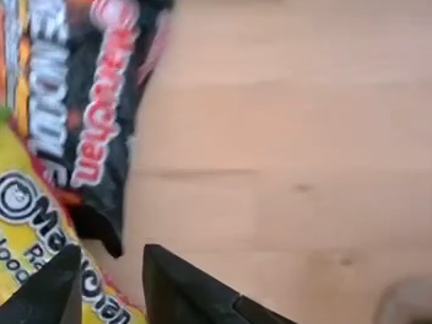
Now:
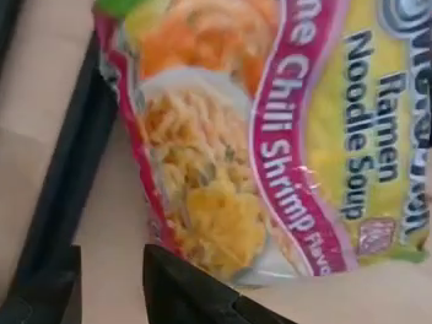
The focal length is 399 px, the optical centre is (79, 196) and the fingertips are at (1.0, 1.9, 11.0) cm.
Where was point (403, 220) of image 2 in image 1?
out of view
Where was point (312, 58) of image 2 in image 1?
out of view
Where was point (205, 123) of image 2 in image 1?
out of view
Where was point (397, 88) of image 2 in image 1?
[38, 254]
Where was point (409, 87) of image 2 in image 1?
[46, 250]
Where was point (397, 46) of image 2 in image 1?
[21, 229]
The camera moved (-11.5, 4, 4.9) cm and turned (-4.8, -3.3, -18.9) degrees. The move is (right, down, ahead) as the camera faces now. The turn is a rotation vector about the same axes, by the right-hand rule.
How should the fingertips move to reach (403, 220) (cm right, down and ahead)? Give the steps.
In image 1: out of view, so can't triangulate
Depth by eye ≈ 14.7 cm
Right of the camera ≈ 12.1 cm
Down from the camera ≈ 0.9 cm
From the fingertips = (right, down, depth) − fingertips = (12.1, 0.9, 14.7) − (1.0, 1.9, 11.0) = (11.1, -1.0, 3.7) cm
Between the fingers? no
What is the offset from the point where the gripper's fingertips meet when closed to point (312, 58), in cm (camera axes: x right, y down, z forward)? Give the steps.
In image 1: out of view, so can't triangulate
Depth by eye ≈ 12.5 cm
Right of the camera = (x − centre x) × depth ÷ focal length = (312 − 79) × 12.5 ÷ 399 = 7.3 cm
Down from the camera = (y − centre y) × depth ÷ focal length = (58 − 196) × 12.5 ÷ 399 = -4.3 cm
From the fingertips = (right, down, depth) − fingertips = (7.3, -4.3, 12.5) − (1.0, 1.9, 11.0) = (6.3, -6.2, 1.5) cm
Between the fingers? no
